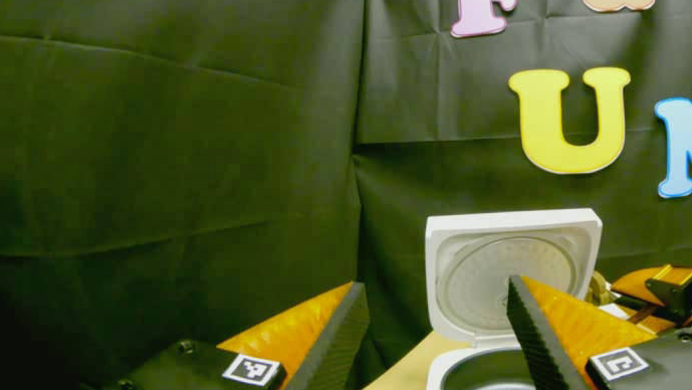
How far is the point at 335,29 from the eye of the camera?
0.970 m

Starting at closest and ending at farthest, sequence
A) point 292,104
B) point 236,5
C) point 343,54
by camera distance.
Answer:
point 236,5 → point 292,104 → point 343,54

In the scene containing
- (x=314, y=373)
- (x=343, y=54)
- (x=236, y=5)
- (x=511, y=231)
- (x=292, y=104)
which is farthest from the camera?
(x=343, y=54)

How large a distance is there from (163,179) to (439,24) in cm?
98.6

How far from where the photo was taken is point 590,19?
0.606 m

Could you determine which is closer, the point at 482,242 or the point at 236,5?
the point at 482,242

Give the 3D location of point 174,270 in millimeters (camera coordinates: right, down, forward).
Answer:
(-395, 205, 633)

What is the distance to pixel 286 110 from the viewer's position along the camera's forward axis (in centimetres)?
86.0

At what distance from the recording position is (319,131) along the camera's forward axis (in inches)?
37.92

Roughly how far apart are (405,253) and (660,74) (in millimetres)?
1022

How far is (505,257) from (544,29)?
824mm

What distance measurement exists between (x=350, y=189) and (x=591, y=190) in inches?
29.40

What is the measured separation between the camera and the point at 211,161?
70.5 cm

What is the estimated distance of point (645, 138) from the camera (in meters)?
0.572

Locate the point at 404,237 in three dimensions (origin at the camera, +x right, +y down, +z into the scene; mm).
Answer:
(180, 157, 1008)

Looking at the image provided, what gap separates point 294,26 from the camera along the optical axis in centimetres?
83.5

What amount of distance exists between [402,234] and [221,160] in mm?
597

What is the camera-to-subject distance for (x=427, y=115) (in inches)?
36.81

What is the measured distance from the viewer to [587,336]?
0.262 ft

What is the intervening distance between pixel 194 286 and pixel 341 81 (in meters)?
0.835

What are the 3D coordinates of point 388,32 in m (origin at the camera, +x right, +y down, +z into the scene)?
(0.127, -0.663, 1.019)

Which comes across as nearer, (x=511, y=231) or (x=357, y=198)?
(x=511, y=231)

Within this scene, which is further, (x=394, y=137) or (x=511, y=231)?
(x=394, y=137)
